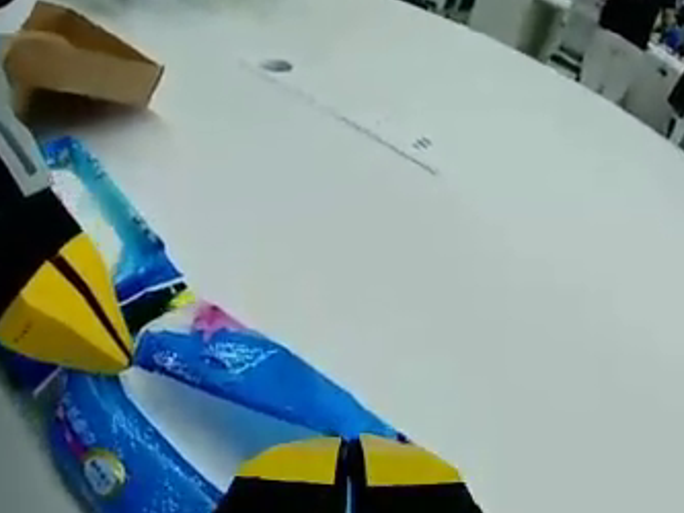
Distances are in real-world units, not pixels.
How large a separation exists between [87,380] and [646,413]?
1.052 feet

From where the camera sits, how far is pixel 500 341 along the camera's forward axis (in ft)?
0.852

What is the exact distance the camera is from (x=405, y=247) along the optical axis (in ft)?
1.001

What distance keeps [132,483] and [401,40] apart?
2.376 ft

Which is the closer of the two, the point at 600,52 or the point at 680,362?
the point at 680,362

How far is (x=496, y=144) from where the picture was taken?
1.474ft

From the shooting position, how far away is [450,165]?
15.60 inches

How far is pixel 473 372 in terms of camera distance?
24.0cm

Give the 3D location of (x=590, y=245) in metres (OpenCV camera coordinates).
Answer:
(0.227, -0.008, 0.352)

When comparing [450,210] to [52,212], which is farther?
[450,210]

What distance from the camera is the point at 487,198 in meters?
0.369

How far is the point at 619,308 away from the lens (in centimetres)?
30.0

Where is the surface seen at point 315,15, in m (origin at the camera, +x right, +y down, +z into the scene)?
(-0.049, -0.432, 0.694)

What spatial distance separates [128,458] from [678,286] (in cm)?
46.2

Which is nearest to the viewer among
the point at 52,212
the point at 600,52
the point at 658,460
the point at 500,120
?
the point at 52,212

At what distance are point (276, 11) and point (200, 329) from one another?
703 mm

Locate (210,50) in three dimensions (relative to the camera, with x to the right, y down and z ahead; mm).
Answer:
(-172, -267, 502)

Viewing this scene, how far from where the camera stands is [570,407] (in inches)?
9.07

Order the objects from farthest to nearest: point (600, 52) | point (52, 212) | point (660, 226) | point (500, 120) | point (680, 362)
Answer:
1. point (600, 52)
2. point (500, 120)
3. point (660, 226)
4. point (680, 362)
5. point (52, 212)

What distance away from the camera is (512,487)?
19.1 cm

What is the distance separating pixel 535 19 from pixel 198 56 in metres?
2.975

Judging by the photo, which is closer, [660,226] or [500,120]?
[660,226]

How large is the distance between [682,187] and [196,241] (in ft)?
2.221
